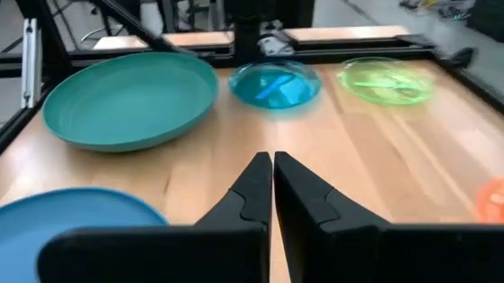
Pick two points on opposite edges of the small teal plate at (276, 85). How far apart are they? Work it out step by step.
Actual span ≈ 15.4 cm
Opposite edges: (229, 84), (320, 84)
Span in pixels = 320 − 229 = 91 px
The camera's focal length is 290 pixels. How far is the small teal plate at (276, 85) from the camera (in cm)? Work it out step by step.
Depth = focal length × actual span ÷ span in pixels = 290 × 15.4 ÷ 91 = 49.1 cm
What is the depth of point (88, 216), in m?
0.288
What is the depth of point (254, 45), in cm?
54.7
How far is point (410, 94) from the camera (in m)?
0.478
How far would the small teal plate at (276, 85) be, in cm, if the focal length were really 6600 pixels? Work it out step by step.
Depth = focal length × actual span ÷ span in pixels = 6600 × 15.4 ÷ 91 = 1116.9 cm
